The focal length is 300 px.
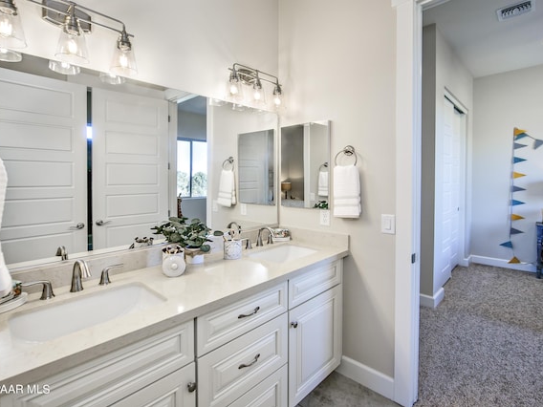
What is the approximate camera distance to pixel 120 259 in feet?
4.71

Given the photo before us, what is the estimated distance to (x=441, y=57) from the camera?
3.14m

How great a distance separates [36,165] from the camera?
1210 mm

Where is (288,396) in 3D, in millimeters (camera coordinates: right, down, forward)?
(85, 1006, 1540)

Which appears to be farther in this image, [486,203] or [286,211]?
[486,203]

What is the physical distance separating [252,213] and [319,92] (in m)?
1.00

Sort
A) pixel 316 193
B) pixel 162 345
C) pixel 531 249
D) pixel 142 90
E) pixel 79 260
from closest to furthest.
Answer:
pixel 162 345 → pixel 79 260 → pixel 142 90 → pixel 316 193 → pixel 531 249

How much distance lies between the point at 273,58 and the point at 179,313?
6.61 ft

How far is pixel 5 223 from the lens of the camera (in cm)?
115

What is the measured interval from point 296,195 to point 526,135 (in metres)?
3.93

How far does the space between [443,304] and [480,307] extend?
341 mm

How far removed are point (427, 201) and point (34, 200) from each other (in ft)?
10.5

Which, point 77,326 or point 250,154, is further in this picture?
point 250,154

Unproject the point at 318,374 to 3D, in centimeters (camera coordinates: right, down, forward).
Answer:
(28, 102, 177)

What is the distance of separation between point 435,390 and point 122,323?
1939 mm

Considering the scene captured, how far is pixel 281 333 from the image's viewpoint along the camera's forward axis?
1482 millimetres

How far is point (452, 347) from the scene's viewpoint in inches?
93.9

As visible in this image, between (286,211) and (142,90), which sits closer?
(142,90)

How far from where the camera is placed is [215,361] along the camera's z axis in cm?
117

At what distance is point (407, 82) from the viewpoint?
169cm

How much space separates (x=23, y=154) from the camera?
1.18 m

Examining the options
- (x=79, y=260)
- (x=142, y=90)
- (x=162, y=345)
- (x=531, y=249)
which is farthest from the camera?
(x=531, y=249)

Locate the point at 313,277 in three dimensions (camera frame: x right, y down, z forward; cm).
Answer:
(24, 43, 171)
